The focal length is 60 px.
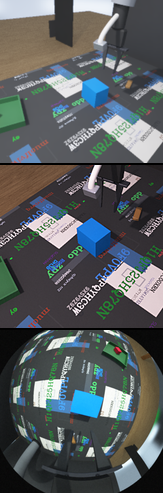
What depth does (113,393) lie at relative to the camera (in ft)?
0.663

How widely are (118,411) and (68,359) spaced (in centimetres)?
33.3

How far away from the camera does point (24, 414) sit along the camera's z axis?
0.231m

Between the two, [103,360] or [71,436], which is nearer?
[71,436]

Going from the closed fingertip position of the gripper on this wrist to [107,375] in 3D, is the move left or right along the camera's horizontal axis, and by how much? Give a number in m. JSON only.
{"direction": "right", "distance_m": 0.109}

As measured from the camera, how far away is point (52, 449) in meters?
0.303

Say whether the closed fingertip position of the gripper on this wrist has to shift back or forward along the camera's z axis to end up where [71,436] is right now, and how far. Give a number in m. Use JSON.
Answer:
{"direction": "back", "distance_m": 0.021}

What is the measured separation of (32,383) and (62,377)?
18.4 centimetres

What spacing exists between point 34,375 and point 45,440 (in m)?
0.406

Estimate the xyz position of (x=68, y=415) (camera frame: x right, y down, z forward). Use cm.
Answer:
(-5.5, 1.8, 22.9)

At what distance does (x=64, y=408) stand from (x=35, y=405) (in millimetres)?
170

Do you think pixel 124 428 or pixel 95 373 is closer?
pixel 95 373

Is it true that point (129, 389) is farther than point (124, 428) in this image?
No

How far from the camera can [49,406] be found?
0.717ft

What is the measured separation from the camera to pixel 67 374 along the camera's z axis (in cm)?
18.3

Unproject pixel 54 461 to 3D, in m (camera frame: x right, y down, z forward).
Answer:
(-0.236, 0.437, 0.294)

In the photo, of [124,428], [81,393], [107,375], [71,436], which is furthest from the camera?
[124,428]

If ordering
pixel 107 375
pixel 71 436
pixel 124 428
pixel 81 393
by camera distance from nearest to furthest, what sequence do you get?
pixel 71 436
pixel 81 393
pixel 107 375
pixel 124 428

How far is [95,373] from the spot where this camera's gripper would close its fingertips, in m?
0.216

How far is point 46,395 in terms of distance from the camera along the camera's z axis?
0.673 feet

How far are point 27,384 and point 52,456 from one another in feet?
1.952

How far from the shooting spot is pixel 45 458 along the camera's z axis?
29.5 cm

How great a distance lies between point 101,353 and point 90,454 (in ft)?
1.982

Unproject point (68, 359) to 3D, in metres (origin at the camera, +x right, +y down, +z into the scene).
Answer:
(-0.058, -0.227, 0.161)

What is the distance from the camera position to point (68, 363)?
0.168m

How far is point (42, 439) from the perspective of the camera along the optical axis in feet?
0.916

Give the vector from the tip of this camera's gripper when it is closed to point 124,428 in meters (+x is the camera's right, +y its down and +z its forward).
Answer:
(0.257, 0.053, 0.125)
